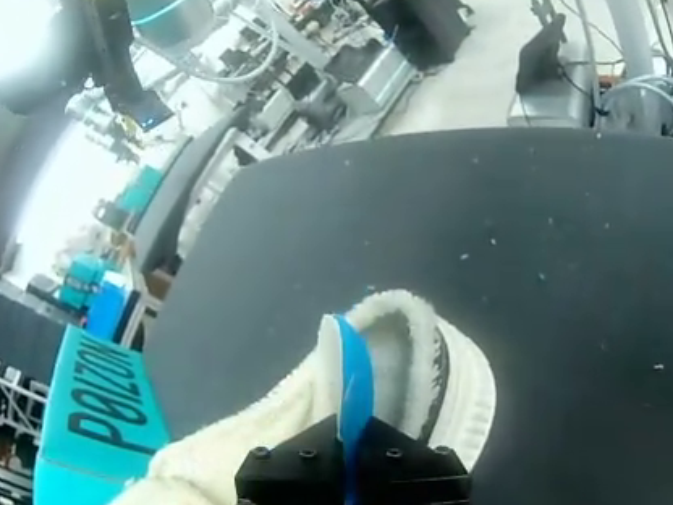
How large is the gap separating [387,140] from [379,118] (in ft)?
5.323

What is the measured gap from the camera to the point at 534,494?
3.75 inches

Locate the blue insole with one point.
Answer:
[348,384]

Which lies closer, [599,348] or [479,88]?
[599,348]

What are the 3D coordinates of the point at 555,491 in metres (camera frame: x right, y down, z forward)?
(0.088, 0.092, 0.090)

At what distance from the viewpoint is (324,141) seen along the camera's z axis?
2.078m

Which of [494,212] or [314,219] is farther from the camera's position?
[314,219]

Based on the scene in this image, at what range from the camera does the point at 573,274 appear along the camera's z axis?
5.27 inches

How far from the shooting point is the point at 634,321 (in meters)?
0.102

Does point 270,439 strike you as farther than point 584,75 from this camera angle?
No

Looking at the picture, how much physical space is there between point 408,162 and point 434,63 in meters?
1.965

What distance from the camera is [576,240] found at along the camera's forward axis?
0.140m

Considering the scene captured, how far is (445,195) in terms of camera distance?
21.9 centimetres

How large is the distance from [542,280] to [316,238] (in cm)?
19.7

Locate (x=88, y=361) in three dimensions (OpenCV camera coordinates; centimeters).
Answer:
(-35.7, 14.1, 37.5)

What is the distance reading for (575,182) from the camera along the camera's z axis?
0.507 feet

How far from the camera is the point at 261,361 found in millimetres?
266

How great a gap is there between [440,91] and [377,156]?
1667mm
